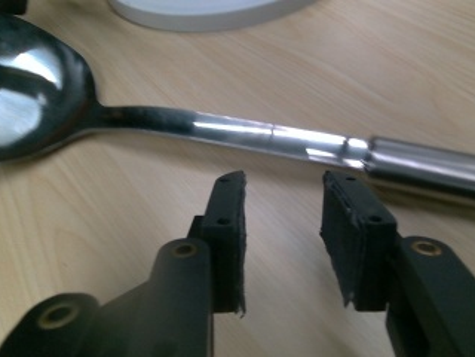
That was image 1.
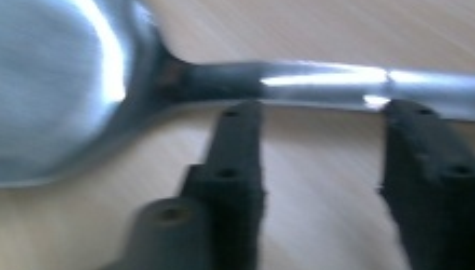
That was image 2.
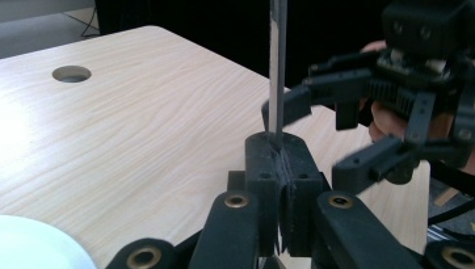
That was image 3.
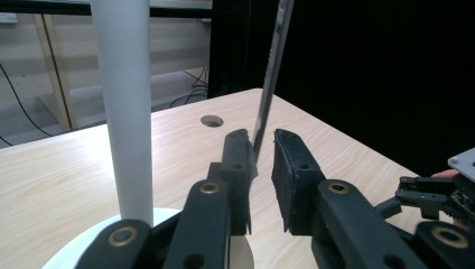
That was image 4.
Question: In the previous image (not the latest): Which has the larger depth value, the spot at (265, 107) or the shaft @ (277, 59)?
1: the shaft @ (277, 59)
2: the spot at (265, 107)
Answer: 2

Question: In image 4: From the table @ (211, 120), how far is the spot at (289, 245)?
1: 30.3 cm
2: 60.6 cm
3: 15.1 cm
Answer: 1

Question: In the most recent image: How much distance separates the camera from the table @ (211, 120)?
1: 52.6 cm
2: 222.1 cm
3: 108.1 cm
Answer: 1

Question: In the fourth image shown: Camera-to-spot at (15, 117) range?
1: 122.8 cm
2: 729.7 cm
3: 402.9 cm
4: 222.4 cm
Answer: 1

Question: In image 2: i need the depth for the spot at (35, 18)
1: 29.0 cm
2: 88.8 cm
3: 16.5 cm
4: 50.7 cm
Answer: 3

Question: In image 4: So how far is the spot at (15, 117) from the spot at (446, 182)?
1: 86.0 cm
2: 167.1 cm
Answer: 2

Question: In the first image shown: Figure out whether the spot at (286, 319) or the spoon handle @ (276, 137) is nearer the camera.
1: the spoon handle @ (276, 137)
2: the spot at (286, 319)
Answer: 2

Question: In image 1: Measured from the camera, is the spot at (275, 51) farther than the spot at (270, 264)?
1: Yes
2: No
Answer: 1

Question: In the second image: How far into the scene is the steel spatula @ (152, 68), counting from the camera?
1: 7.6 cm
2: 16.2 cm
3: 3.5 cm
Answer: 2

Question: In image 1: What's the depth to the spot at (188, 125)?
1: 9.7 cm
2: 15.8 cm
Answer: 2

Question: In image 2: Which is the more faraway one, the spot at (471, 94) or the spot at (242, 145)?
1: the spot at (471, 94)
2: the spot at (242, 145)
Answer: 1

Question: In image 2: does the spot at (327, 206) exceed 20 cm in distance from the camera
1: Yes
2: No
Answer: 2

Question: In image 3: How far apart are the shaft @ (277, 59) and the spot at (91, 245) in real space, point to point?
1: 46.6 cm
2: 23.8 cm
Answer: 2

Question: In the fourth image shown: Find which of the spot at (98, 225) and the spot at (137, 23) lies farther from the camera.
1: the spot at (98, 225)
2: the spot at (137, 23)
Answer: 1

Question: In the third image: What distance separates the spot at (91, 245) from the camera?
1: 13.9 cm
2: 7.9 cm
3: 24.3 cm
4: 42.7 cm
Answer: 3

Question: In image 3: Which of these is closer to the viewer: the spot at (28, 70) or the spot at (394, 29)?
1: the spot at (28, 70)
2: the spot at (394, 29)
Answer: 2

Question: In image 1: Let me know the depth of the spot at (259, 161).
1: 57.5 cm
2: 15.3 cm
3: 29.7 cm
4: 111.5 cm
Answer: 2

